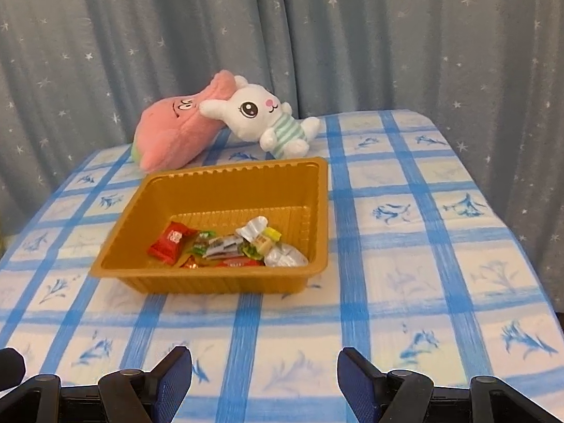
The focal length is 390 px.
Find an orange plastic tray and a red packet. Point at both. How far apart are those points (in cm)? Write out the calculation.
Orange plastic tray: at (218, 200), depth ≈ 55.4 cm
Red packet: at (166, 248), depth ≈ 50.0 cm
Offset in the image plane ≈ 9.5 cm
Depth offset = 55.4 - 50.0 = 5.4 cm
Straight-line distance = √(offset in the image plane² + depth offset²) = √(9.5² + 5.4²) = 10.9 cm
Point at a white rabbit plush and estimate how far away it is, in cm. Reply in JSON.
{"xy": [255, 115], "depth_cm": 58.1}
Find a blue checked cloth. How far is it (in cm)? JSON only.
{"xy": [427, 283], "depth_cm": 40.4}
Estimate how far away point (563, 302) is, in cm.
107.3
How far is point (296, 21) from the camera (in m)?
0.70
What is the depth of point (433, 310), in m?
0.38
